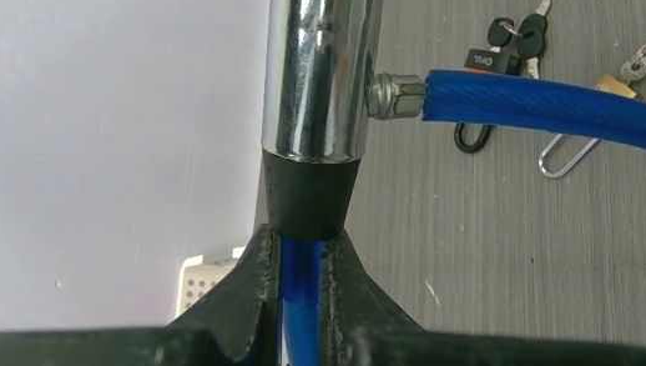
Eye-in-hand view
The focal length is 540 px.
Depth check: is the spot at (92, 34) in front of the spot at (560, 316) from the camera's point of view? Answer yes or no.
No
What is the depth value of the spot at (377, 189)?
About 54.7cm
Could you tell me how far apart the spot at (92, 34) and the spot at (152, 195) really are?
About 21.9cm
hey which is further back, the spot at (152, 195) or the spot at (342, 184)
The spot at (152, 195)
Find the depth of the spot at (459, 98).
About 12.8cm
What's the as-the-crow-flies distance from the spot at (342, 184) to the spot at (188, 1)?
About 70.8cm
